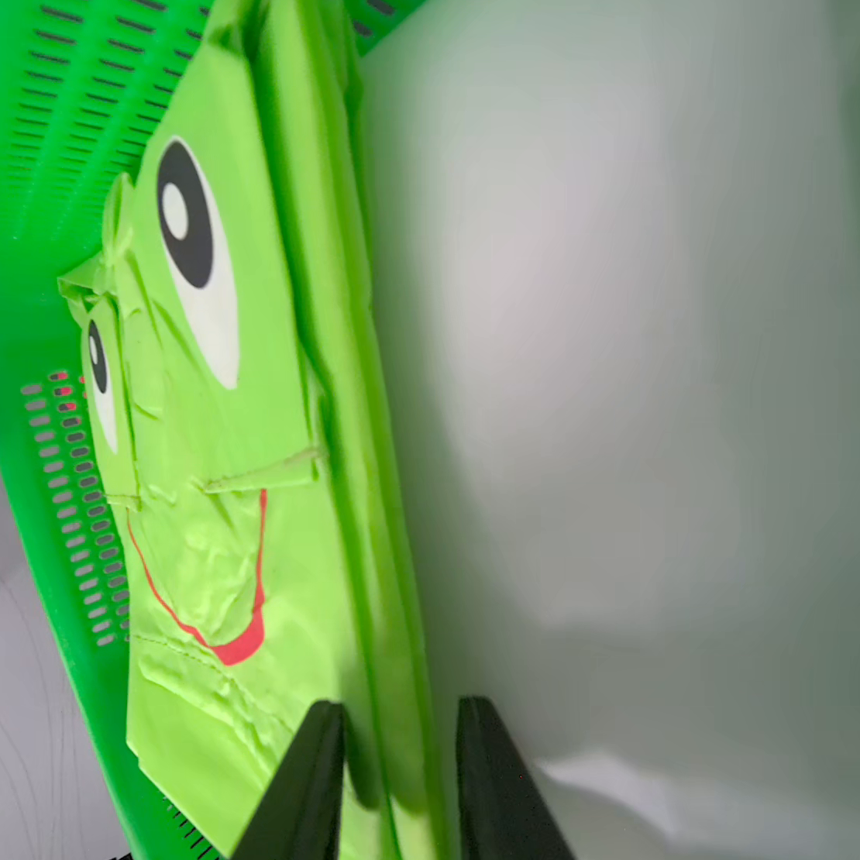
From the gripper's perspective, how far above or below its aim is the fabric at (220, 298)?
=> Offset is 6.4 centimetres up.
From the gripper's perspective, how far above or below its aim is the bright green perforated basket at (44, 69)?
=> Offset is 10.7 centimetres up.
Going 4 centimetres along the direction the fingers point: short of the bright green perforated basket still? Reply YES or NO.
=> YES
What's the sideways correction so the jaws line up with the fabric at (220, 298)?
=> About 3.8 centimetres left.
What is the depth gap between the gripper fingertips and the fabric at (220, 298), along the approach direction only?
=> 5.0 centimetres ahead.
